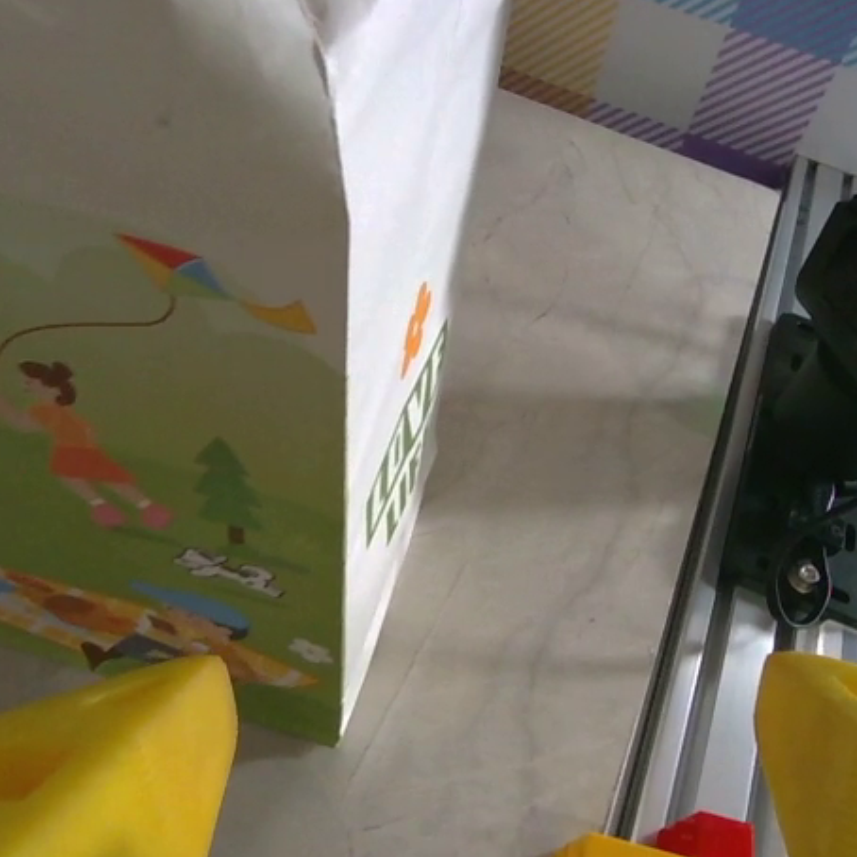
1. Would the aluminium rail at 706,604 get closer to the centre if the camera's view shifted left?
no
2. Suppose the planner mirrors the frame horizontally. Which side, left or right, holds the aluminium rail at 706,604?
left
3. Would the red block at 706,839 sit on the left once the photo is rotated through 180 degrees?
yes
